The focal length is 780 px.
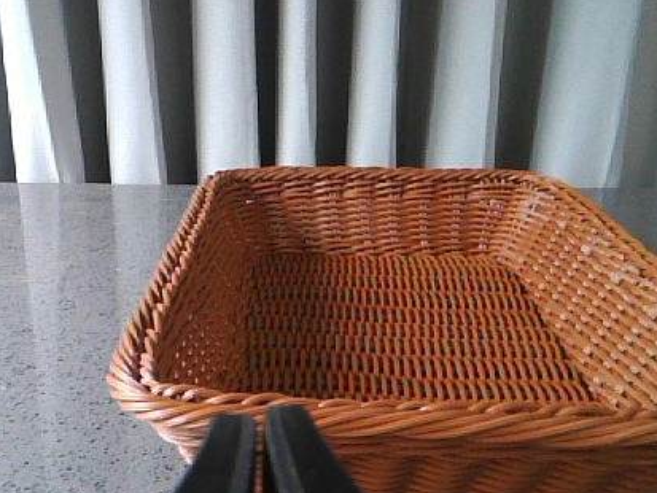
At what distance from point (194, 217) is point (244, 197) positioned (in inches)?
3.82

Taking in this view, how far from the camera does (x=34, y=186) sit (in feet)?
2.467

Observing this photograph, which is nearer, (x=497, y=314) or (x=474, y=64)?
(x=497, y=314)

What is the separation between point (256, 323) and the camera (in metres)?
0.443

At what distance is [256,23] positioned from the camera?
75.2 centimetres

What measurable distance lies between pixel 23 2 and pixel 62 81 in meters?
0.080

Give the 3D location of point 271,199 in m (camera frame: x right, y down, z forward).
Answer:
(-0.041, -0.033, 0.551)

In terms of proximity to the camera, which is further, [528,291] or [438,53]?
[438,53]

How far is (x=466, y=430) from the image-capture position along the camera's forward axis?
0.248 metres

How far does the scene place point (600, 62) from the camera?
735mm

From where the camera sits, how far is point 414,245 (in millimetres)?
552

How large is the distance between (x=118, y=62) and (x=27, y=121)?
4.25 inches

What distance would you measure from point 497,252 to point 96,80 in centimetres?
45.4

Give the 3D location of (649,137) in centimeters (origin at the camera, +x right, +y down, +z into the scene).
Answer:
(31.8, -10.8, 80.7)

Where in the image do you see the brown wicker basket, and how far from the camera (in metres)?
[450,425], 0.249 metres

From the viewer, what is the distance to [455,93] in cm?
76.0

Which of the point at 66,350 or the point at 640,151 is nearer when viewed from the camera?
the point at 66,350

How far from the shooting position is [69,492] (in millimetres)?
312
